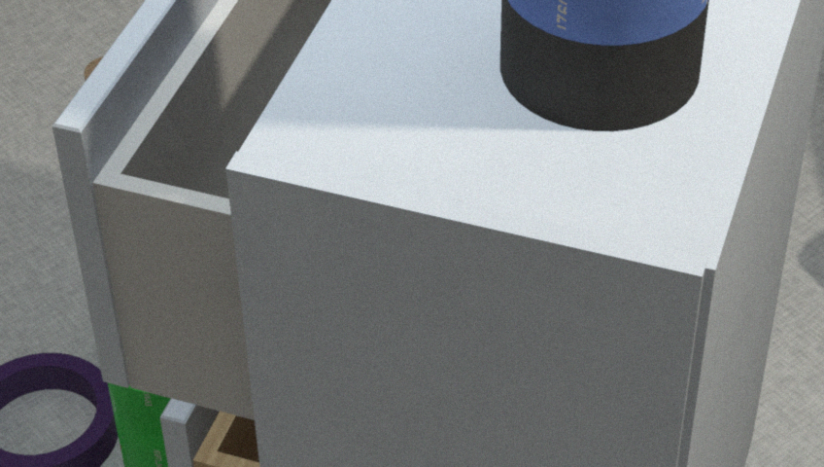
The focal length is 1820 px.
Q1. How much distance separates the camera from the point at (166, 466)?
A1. ~1.105 meters.

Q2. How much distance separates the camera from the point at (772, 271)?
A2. ~0.978 meters.

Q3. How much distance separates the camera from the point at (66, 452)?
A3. ~1.161 meters.

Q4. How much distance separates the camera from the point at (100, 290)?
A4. ~0.749 meters.

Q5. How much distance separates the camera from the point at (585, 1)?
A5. ~0.624 meters.

